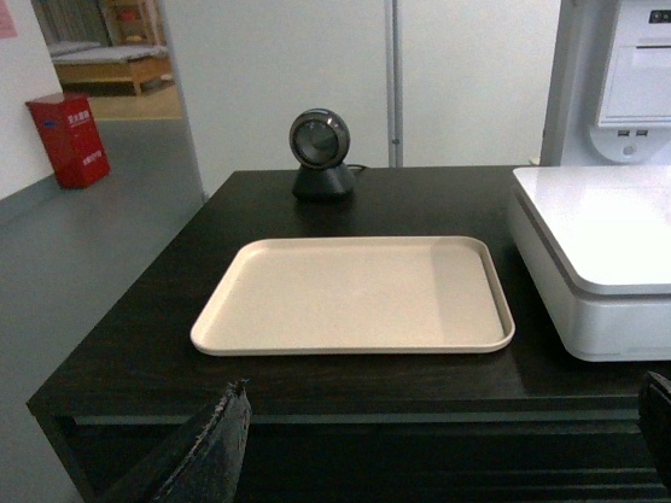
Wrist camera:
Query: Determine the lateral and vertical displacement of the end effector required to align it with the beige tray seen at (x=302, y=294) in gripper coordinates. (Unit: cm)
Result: 11.1 to the left, then 21.1 down
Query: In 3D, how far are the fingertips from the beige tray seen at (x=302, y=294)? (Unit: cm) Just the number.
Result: 44.1
